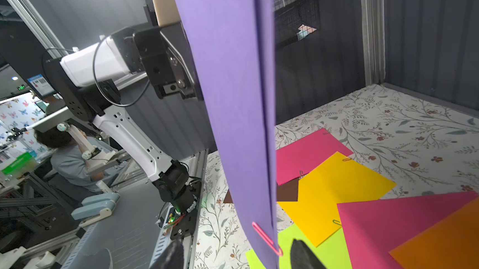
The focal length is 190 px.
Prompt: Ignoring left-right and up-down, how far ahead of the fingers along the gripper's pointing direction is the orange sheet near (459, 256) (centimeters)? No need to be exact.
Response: 11

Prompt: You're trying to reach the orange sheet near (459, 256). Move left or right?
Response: right

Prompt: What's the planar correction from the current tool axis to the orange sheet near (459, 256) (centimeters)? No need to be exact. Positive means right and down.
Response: [31, 16]

